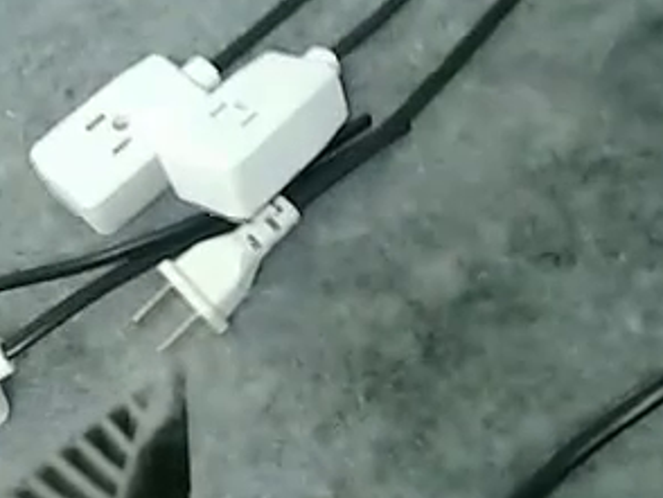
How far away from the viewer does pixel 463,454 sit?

24.9 centimeters

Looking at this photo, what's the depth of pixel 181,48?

31.0 centimeters

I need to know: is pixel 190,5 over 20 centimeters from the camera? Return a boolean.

True

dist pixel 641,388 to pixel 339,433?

7.4 centimeters

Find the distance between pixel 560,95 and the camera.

28.3 centimeters

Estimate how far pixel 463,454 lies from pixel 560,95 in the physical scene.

10.3 centimeters

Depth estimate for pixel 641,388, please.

24.9 centimeters

